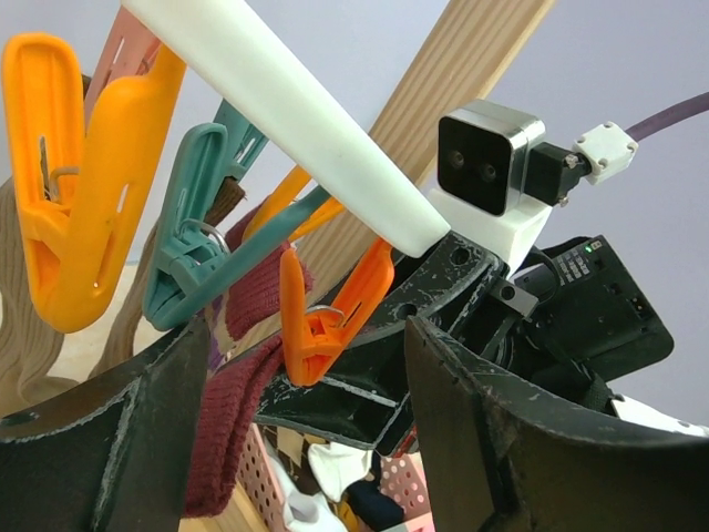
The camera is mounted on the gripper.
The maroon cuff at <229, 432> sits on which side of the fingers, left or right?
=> left
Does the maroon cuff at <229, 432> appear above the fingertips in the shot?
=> no
